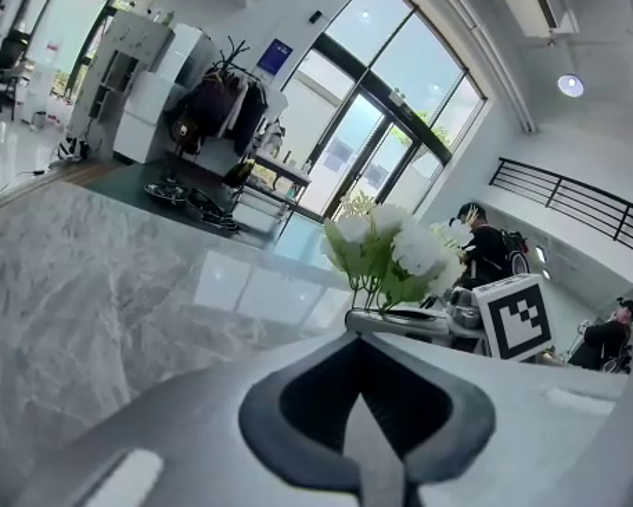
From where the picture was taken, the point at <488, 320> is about 12.2 cm away.
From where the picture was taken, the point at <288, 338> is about 39.0 cm away.
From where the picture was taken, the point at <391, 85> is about 276.1 cm away.
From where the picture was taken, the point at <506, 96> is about 264.6 cm away.
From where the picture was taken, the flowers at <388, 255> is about 16.8 cm away.
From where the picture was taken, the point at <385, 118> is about 308.3 cm away.
